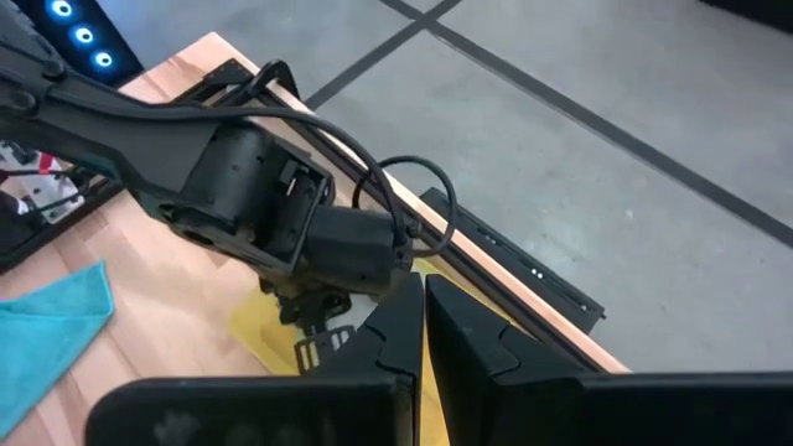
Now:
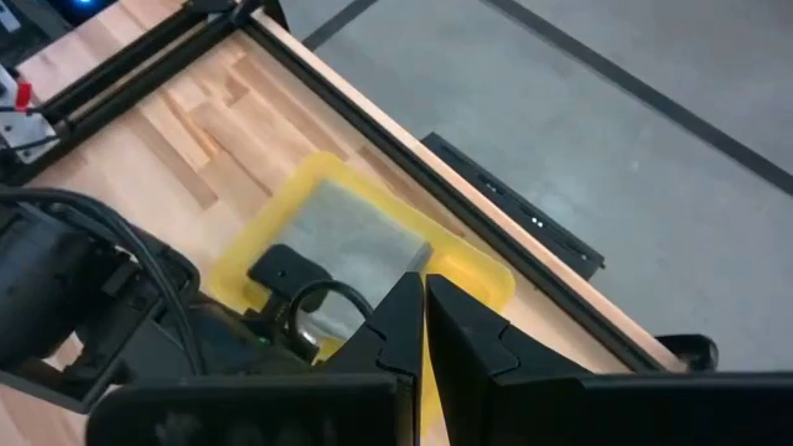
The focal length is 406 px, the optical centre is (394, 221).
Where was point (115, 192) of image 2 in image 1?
[132, 249]
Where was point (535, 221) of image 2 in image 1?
[535, 272]
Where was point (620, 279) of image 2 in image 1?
[620, 330]
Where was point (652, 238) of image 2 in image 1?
[651, 286]
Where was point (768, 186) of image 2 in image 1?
[761, 234]
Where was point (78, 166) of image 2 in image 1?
[100, 227]
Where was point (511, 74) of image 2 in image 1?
[505, 130]
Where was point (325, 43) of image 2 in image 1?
[327, 102]
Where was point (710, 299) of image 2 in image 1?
[715, 348]
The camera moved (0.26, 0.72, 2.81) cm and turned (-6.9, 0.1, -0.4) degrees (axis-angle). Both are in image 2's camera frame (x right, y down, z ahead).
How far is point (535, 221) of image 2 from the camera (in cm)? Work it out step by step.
In image 1: (535, 272)
Lens distortion: small
With the camera's turn undone = (535, 272) rotated by (6.9, -0.1, 0.4) degrees = (533, 224)
Parallax in y = 224 − 221 = 3 px, too small to triangulate
Depth ≈ 83.3 cm
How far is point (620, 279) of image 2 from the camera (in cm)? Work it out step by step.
In image 1: (620, 330)
Lens distortion: small
With the camera's turn undone = (620, 330) rotated by (6.9, -0.1, 0.4) degrees = (613, 280)
Parallax in x = 613 − 620 = -7 px, too small to triangulate
Depth ≈ 126.8 cm
